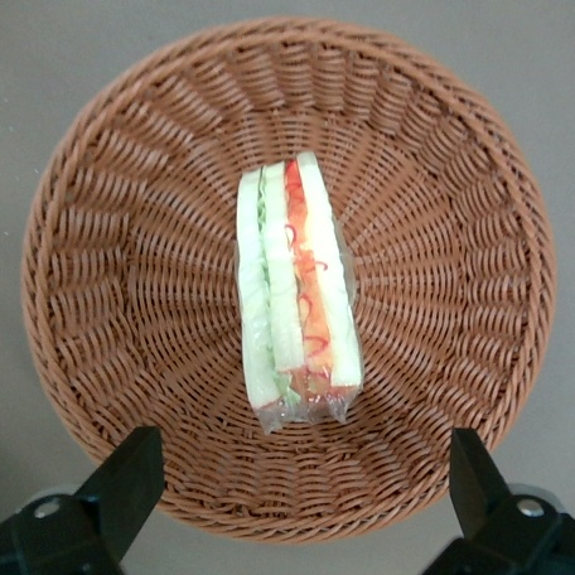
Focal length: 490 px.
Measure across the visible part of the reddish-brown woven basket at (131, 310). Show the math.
Physical size ~ 28.8 cm
Edges: (75, 122), (503, 433)
Apparent size = sqrt((503 - 75)**2 + (433 - 122)**2) = 529 px
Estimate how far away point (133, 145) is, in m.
0.27
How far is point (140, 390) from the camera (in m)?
0.30
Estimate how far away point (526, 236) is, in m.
0.27
